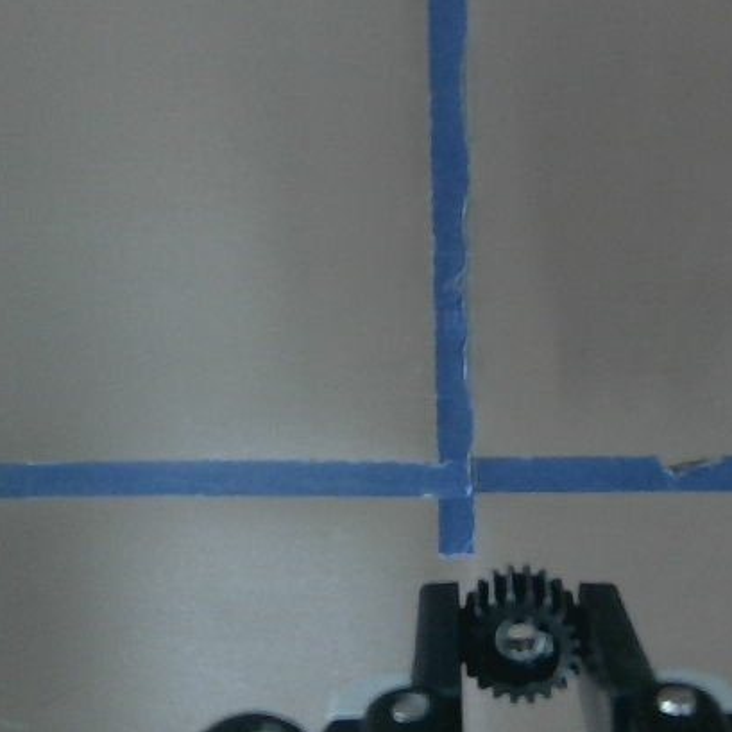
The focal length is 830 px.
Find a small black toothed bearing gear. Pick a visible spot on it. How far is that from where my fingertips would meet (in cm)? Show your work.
Where the fingertips would meet: pixel (517, 636), depth ≈ 16.0 cm
Small black toothed bearing gear: pixel (518, 618), depth ≈ 15.0 cm
Forward = object depth - fingertip depth = 15.0 - 16.0 = -1.0 cm
Right of the fingertips ≈ -0.1 cm
Down from the fingertips ≈ -0.7 cm
Total distance = √(forward² + right² + down²) = √((-1.0)² + (-0.1)² + (-0.7)²) = 1.2 cm
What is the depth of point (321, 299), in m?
0.223
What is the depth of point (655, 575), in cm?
22.6
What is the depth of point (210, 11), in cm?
21.6
